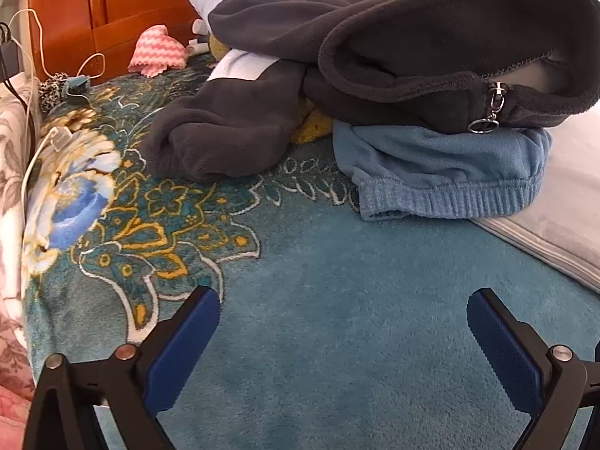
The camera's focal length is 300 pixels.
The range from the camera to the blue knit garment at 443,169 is 7.5 inches.
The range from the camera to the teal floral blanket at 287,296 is 5.7 inches.
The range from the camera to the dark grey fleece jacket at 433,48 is 5.5 inches.
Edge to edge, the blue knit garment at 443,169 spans 2.1 inches.
